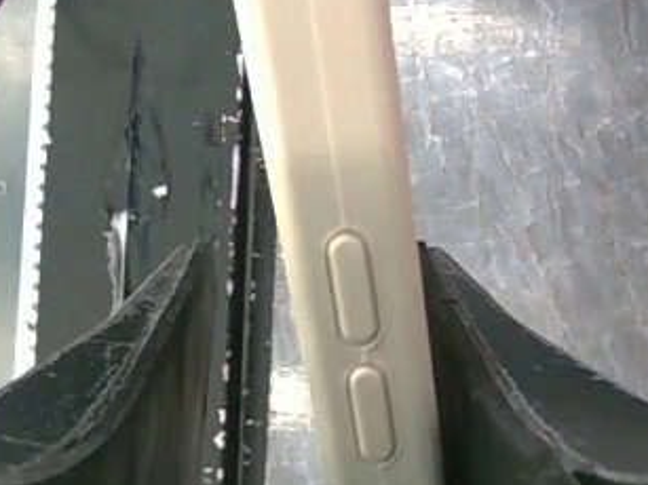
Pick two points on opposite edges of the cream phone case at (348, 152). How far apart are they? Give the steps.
Physical span: about 1.2 cm
Opposite edges: (266, 162), (405, 146)
Span in the image = sqrt((405 - 266)^2 + (162 - 146)^2) = 140 px
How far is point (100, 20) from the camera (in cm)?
48.9
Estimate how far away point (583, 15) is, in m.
0.40
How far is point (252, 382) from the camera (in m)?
0.45
